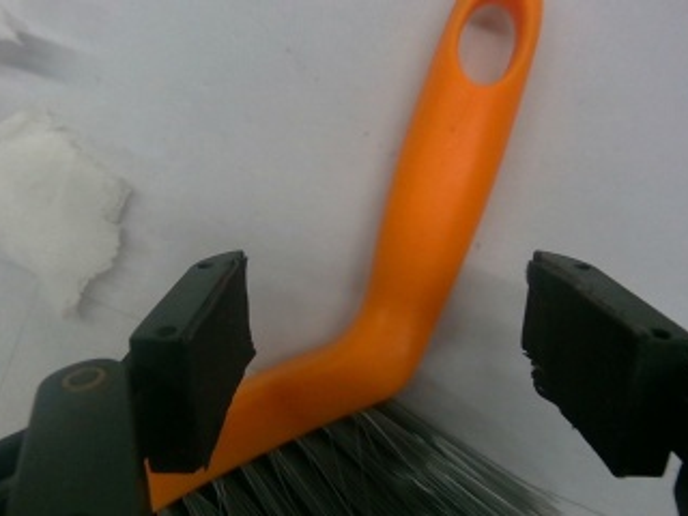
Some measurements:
The orange handle seen at 428,216 has a depth from the camera of 0.113 metres.
The surface at 542,454 has a depth from the camera of 0.128 metres.
The surface at 607,177 has a depth from the camera of 0.126 metres.
The surface at 78,192 has a depth from the camera of 0.130 metres.
The surface at 680,160 has a depth from the camera of 0.125 metres.
The surface at 54,411 has a depth from the camera of 0.059 metres.
